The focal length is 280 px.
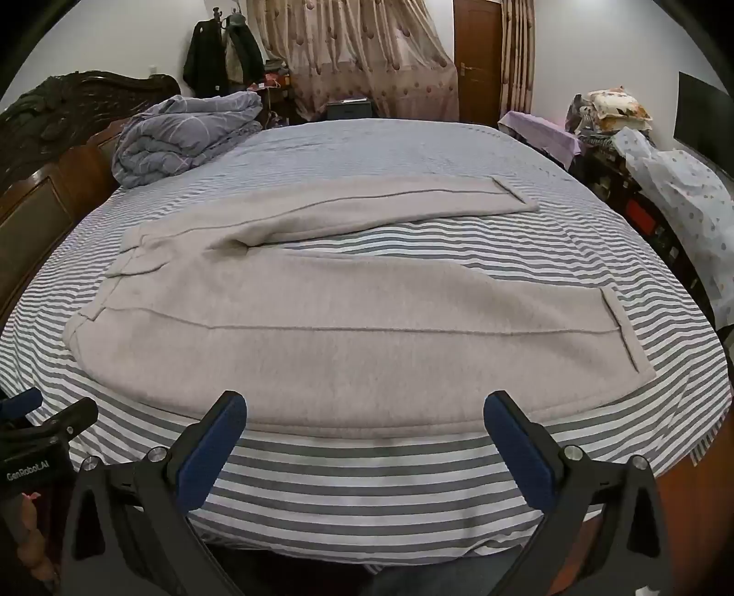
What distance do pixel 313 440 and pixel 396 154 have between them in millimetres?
734

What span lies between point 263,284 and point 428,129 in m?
1.097

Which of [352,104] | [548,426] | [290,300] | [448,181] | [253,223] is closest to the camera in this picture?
[548,426]

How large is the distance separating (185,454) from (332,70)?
3729 mm

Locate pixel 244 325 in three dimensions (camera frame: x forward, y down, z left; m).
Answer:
(0.270, 0.015, 0.122)

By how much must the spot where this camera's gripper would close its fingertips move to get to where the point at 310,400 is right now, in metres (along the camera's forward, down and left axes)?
(0.088, 0.036, 0.045)

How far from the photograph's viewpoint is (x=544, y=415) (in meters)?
0.201

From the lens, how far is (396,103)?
9.112 feet

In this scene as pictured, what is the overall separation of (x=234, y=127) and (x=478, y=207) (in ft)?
3.922

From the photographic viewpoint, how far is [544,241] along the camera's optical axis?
1.274ft

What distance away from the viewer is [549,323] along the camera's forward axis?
0.269 m

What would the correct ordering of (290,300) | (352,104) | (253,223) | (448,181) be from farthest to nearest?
(352,104) > (448,181) > (253,223) > (290,300)

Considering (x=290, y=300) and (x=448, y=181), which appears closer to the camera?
(x=290, y=300)

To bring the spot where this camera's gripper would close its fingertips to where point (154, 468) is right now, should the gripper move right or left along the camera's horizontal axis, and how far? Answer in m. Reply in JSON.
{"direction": "left", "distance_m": 0.060}

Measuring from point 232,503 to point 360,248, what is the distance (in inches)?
12.70

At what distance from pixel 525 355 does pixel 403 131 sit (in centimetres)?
102.7

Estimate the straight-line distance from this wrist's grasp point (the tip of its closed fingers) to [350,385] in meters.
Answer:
0.102

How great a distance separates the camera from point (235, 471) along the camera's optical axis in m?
0.177

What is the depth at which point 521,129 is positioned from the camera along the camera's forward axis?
2.048 meters

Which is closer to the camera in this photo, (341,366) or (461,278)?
(341,366)

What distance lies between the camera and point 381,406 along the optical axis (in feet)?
0.704

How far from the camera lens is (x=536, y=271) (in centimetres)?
33.6

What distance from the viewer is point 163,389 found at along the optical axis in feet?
0.693

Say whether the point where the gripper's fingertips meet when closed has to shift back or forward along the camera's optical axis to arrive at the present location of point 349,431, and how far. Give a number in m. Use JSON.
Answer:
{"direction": "forward", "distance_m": 0.073}

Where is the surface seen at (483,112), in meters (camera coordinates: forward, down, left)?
(2.796, -2.586, -1.552)

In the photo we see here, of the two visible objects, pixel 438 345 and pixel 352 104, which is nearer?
pixel 438 345

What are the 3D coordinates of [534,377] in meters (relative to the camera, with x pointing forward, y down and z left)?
(0.227, 0.063, -0.160)
